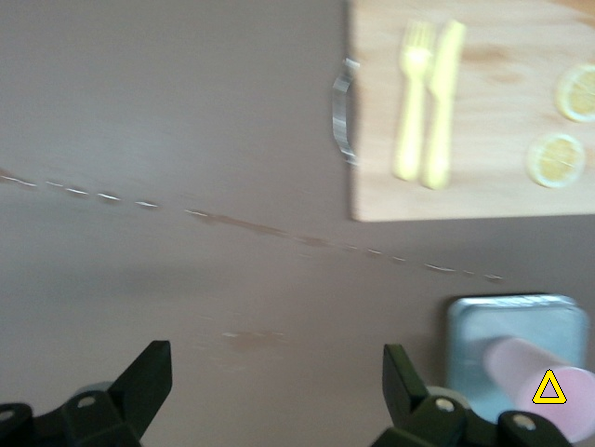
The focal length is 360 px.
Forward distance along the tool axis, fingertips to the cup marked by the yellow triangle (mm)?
156 mm
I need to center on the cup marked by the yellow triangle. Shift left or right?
right
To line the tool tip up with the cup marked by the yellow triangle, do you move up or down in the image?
down
